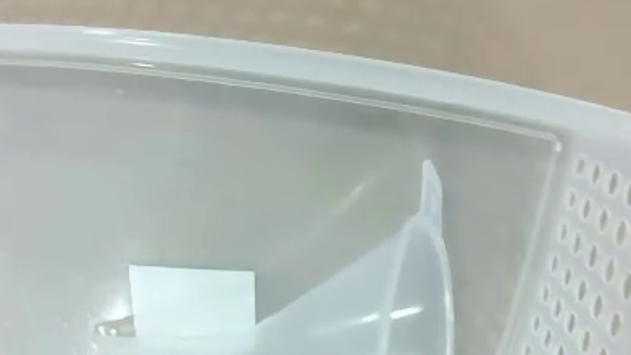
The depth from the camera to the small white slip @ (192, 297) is 22.7 cm.
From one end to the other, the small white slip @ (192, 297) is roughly 5.1 cm.
